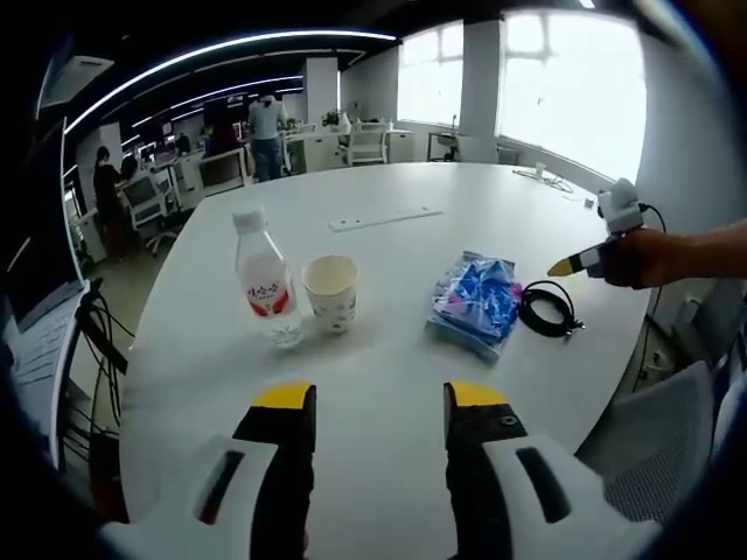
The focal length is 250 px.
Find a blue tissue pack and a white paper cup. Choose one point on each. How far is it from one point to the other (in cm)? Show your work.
Blue tissue pack: at (479, 294), depth ≈ 31.8 cm
White paper cup: at (328, 277), depth ≈ 30.6 cm
Difference across the image ≈ 20.2 cm
Depth difference = 31.8 - 30.6 = 1.2 cm
Total distance = √(difference across the image² + depth difference²) = √(20.2² + 1.2²) = 20.2 cm
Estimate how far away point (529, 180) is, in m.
1.139
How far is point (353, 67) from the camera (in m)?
4.812
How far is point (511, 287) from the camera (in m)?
0.344
